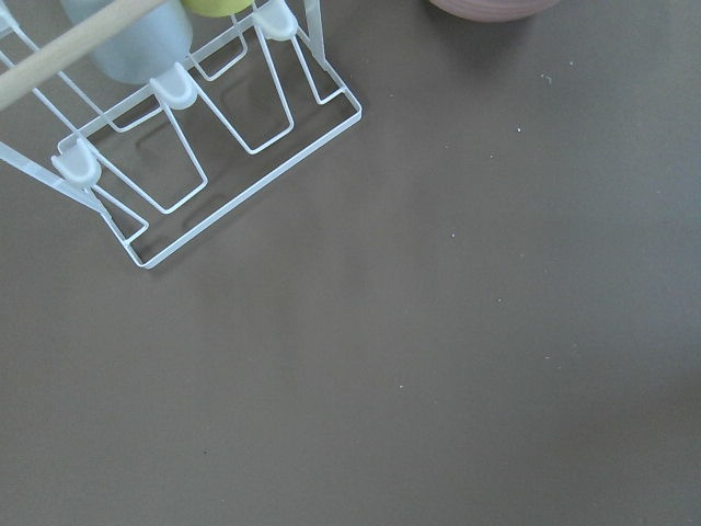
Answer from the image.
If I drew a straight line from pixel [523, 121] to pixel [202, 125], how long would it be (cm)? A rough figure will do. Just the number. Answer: 28
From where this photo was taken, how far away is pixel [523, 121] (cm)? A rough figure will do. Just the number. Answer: 44
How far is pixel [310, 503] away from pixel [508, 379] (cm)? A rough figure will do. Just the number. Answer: 19
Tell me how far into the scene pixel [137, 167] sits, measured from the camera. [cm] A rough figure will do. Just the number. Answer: 44
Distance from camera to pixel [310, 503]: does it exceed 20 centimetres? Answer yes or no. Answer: yes
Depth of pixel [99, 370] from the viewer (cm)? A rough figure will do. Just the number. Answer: 41
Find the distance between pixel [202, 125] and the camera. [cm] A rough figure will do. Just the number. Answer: 44
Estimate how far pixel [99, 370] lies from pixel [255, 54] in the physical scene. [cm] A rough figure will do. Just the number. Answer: 30
